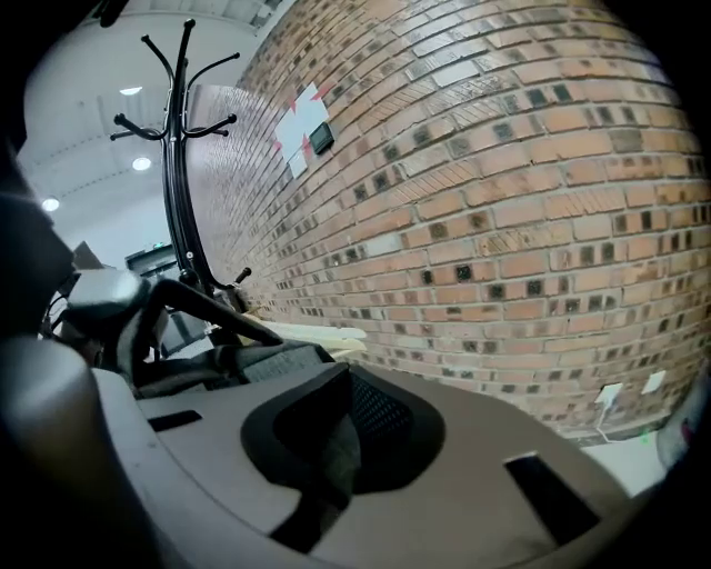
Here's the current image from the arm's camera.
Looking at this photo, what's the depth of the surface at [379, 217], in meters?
0.472 meters

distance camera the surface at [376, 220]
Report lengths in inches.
19.0 inches

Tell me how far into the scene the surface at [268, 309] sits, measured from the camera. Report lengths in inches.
55.8 inches

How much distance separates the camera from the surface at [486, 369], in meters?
0.421 meters

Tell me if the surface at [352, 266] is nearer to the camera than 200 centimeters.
yep

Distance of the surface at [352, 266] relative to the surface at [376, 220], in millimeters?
191 millimeters

